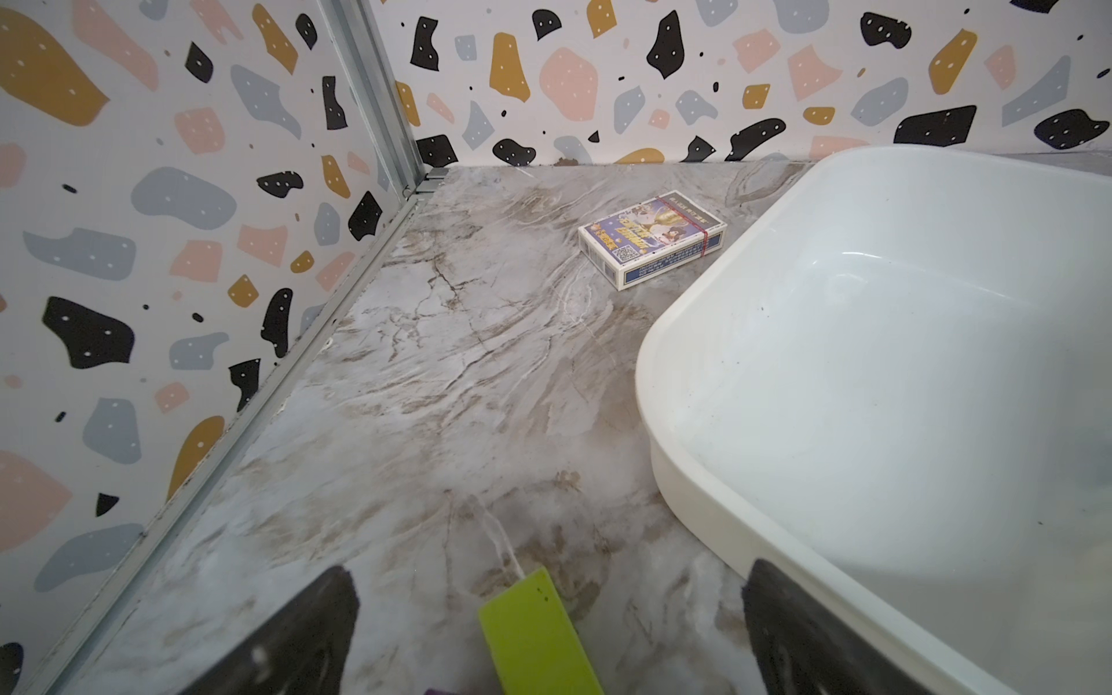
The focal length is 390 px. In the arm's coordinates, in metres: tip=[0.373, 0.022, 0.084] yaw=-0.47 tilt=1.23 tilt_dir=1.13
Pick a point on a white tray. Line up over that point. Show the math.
White tray: at (874, 375)
Spot straight below the gripper: (565, 634)
Gap right in the picture ≈ 0.158 m
Gap up in the picture ≈ 0.099 m
Picture right, in the arm's axes = (cos(yaw), sin(yaw)) = (cos(-0.47), sin(-0.47)) = (0.892, -0.453)
Picture up, in the arm's axes = (-sin(yaw), cos(yaw)) = (0.453, 0.892)
Move = gap right × picture right + gap up × picture up = 0.158 × (0.892, -0.453) + 0.099 × (0.453, 0.892) = (0.186, 0.017) m
Target = tip + move = (0.373, 0.022) + (0.186, 0.017) = (0.559, 0.039) m
Distance to move = √(0.186² + 0.017²) = 0.187 m
Lined up to begin with (within 0.02 m)? 0.187 ≥ 0.02, so no
